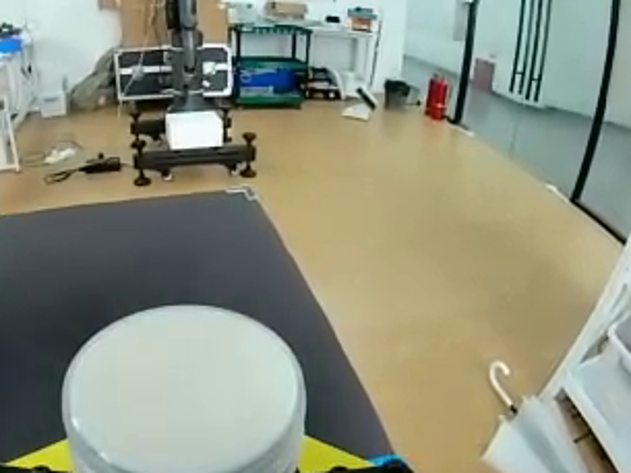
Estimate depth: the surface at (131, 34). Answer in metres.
3.226 m
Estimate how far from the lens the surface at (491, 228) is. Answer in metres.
2.310 m
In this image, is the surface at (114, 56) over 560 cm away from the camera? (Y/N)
N
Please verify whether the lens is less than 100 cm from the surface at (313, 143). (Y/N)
N
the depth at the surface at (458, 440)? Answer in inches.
45.9 in
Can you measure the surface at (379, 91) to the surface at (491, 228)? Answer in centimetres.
256.5 cm
